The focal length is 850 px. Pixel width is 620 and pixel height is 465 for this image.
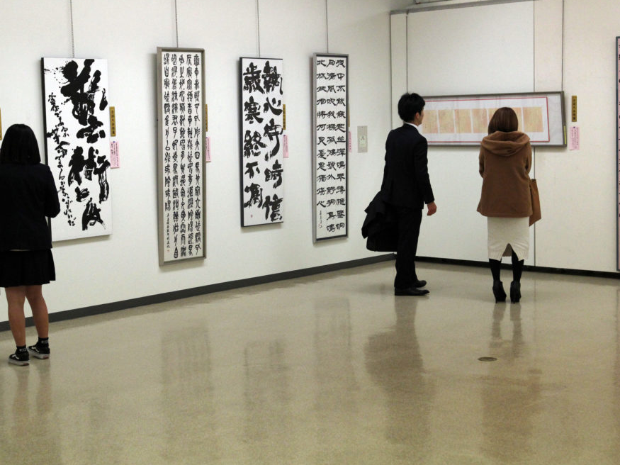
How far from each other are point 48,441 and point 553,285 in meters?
5.42

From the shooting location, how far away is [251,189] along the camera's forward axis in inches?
331

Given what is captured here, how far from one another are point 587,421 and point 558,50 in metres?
5.19

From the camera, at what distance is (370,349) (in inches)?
235

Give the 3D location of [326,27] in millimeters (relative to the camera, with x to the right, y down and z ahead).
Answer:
(176, -2218, 9160)

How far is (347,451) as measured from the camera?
406cm

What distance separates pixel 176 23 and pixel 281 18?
1.37m

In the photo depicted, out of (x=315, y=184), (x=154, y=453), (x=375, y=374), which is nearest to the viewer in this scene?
(x=154, y=453)

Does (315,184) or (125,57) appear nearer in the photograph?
(125,57)

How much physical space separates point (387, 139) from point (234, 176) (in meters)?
1.57

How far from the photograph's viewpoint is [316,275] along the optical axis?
9157mm

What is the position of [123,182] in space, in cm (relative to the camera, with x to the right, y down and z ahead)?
(-163, -44, 738)

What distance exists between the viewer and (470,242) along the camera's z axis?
30.9 ft

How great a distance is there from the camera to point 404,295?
311 inches

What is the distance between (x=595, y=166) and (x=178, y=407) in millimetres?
5430

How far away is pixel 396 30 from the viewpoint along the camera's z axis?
986 cm

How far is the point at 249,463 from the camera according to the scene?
12.9 ft

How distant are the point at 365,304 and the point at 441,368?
6.93ft

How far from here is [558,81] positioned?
28.5 ft

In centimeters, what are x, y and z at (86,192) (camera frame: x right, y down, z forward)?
(-187, -33, 705)

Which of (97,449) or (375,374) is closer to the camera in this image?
(97,449)

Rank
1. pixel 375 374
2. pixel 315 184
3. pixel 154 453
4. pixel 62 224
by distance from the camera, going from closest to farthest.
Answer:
pixel 154 453
pixel 375 374
pixel 62 224
pixel 315 184

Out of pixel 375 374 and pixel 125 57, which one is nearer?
pixel 375 374
